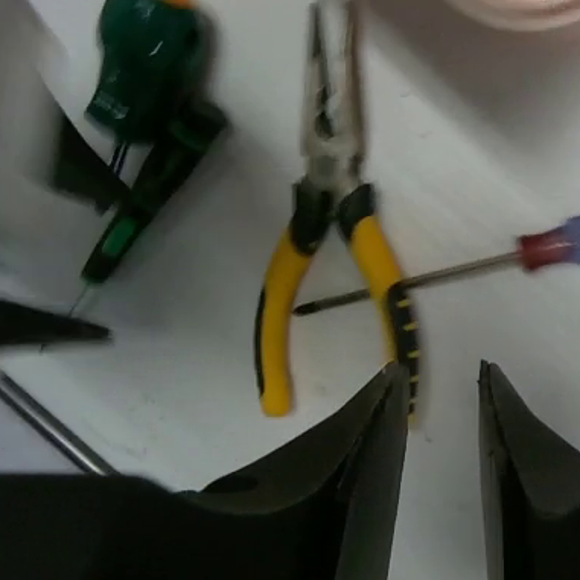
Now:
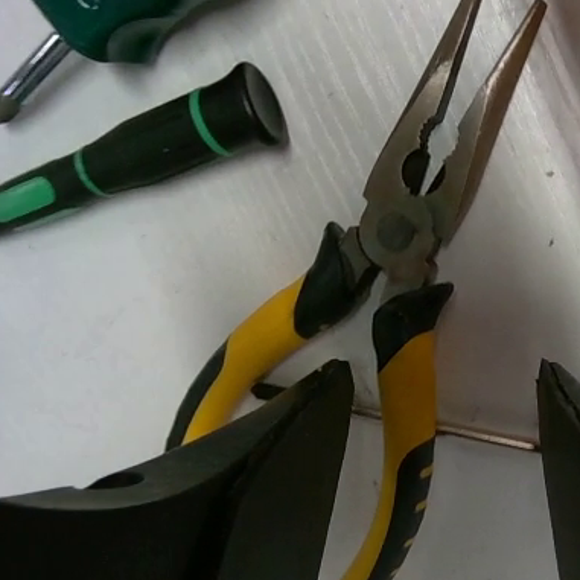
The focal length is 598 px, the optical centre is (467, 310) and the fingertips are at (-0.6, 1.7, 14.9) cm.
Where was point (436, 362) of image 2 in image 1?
[384, 234]
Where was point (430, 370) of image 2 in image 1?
[381, 238]
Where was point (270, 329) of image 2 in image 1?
[285, 263]
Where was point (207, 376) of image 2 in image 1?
[260, 309]
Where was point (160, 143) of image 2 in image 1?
[176, 167]
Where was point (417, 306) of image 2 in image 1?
[359, 202]
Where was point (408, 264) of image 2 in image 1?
[341, 180]
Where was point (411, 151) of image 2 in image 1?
[316, 116]
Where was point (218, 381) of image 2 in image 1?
[267, 309]
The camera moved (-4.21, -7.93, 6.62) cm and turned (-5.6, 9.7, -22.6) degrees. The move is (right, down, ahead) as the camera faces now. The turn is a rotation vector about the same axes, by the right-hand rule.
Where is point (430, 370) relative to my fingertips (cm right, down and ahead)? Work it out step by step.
Match in image 1: (381, 238)
Lens distortion: small
Without the rotation = (381, 238) rotated by (5.6, -9.7, 22.6) degrees = (323, 126)
Disparity in y = 126 - 370 = -244 px
Pixels from centre = 126 - 310 = -184 px
Depth = (focal length · move down - pixels from centre · move ahead) / disparity = (598 · (-7.93) - (-184) · 6.62) / (-244) = (-4742.14 - (-1218.08)) / (-244) = -3524.06 / (-244) = 14.4 cm
Right of the camera = (x - centre x) · depth / focal length = (430 - 467) · 14.4 / 598 = -0.9 cm
Down from the camera = (y - centre y) · depth / focal length = (370 - 310) · 14.4 / 598 = 1.4 cm
Offset = (right, down, depth) - fingertips = (-0.9, 1.4, 14.4) - (-0.6, 1.7, 14.9) = (-0.3, -0.3, -0.5) cm
Is that point where the fingertips would close? yes
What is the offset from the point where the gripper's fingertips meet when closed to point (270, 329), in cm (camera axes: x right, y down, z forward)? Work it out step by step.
Match in image 1: (285, 263)
Lens distortion: small
Without the rotation = (285, 263) rotated by (5.6, -9.7, 22.6) degrees = (213, 106)
Disparity in y = 106 - 329 = -223 px
Pixels from centre = 106 - 310 = -204 px
Depth = (focal length · move down - pixels from centre · move ahead) / disparity = (598 · (-7.93) - (-204) · 6.62) / (-223) = (-4742.14 - (-1350.48)) / (-223) = -3391.66 / (-223) = 15.2 cm
Right of the camera = (x - centre x) · depth / focal length = (270 - 467) · 15.2 / 598 = -5.0 cm
Down from the camera = (y - centre y) · depth / focal length = (329 - 310) · 15.2 / 598 = 0.5 cm
Offset = (right, down, depth) - fingertips = (-5.0, 0.5, 15.2) - (-0.6, 1.7, 14.9) = (-4.4, -1.2, 0.3) cm
Is that point where the fingertips would close? maybe
